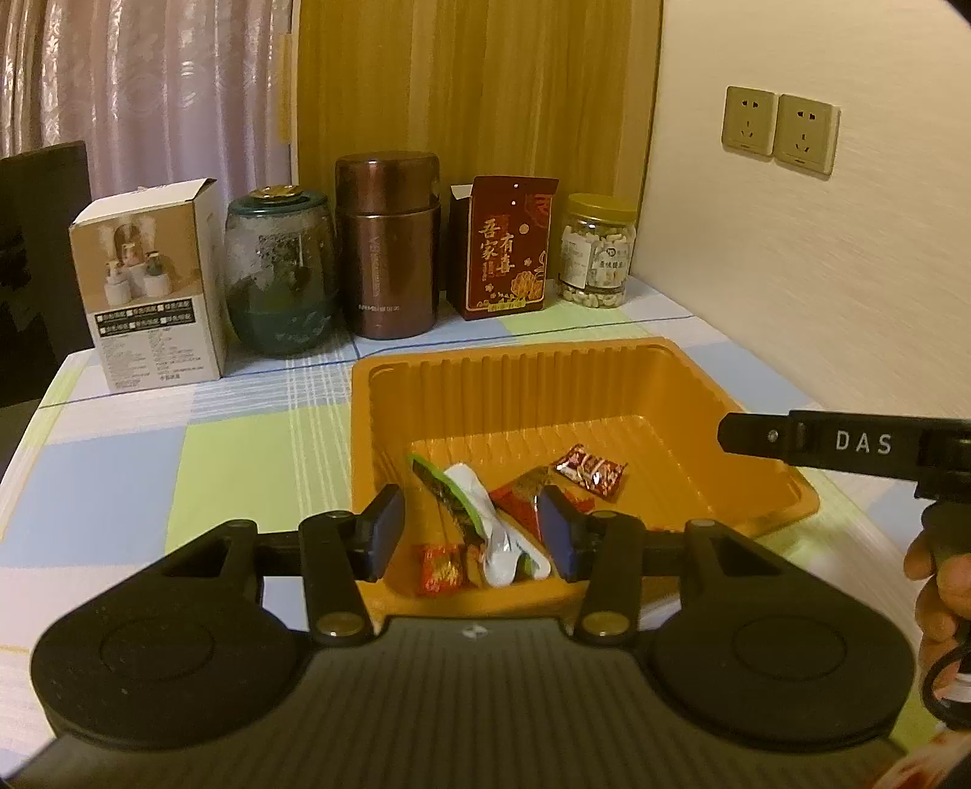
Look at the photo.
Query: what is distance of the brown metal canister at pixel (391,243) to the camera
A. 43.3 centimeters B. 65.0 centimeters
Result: A
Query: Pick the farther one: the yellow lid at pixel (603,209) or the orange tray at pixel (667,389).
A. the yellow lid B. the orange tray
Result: A
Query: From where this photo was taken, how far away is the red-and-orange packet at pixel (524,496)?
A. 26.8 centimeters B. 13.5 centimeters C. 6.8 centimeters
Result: A
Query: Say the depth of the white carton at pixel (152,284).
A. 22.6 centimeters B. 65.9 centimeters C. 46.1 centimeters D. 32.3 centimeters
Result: D
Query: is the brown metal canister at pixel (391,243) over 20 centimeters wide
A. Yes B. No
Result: B
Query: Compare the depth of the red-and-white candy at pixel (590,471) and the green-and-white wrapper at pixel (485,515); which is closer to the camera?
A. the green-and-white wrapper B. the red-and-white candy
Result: A
